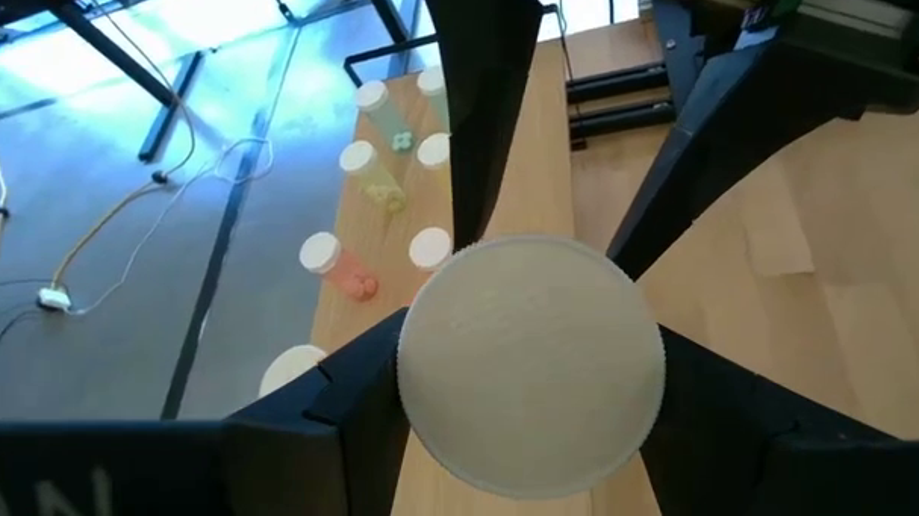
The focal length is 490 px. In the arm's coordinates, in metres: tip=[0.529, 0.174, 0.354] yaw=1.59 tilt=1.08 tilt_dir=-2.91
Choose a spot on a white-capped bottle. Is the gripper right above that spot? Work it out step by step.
White-capped bottle: pixel (530, 360)
Where the gripper would land: (522, 334)
Gap right in the picture ≈ 0.004 m
Gap up in the picture ≈ -0.012 m
Picture right, in the arm's axes = (cos(yaw), sin(yaw)) = (cos(1.59), sin(1.59)) = (-0.019, 1.000)
Picture up, in the arm's axes = (-sin(yaw), cos(yaw)) = (-1.000, -0.019)
Move = gap right × picture right + gap up × picture up = 0.004 × (-0.019, 1.000) + (-0.012) × (-1.000, -0.019) = (0.012, 0.004) m
Target = tip + move = (0.529, 0.174) + (0.012, 0.004) = (0.541, 0.178) m
Distance to move = √(0.012² + 0.004²) = 0.013 m
Lined up (within 0.02 m)? 0.013 < 0.02, so yes
